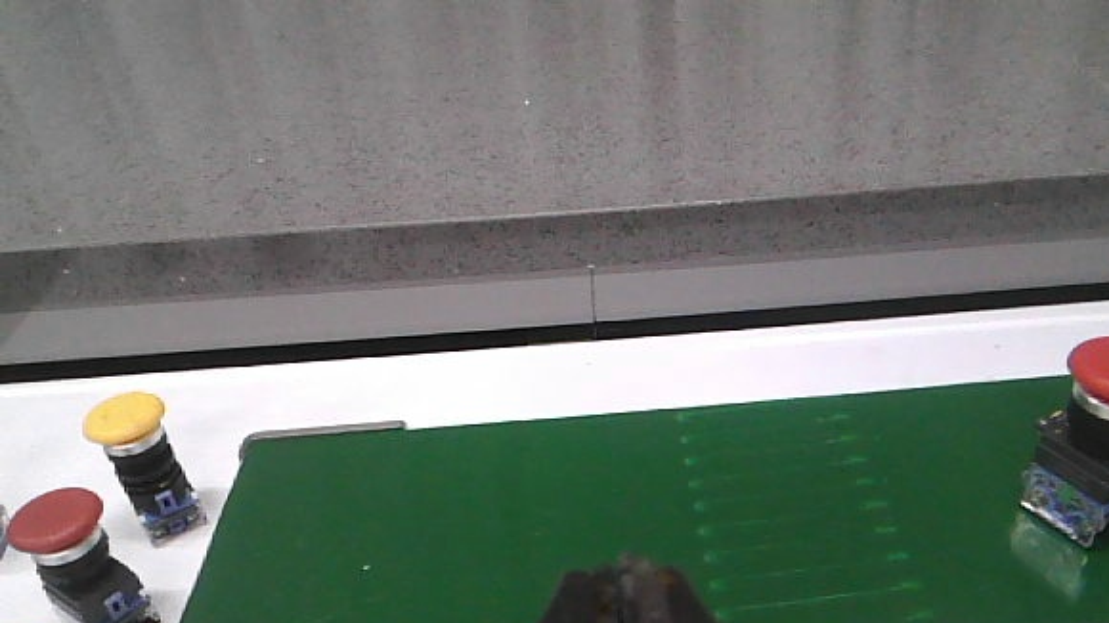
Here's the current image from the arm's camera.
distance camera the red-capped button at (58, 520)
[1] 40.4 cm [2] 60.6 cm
1
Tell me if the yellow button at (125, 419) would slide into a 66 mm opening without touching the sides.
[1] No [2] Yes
2
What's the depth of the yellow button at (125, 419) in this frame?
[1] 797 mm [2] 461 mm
2
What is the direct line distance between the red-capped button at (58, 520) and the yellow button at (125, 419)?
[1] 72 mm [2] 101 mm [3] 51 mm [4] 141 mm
1
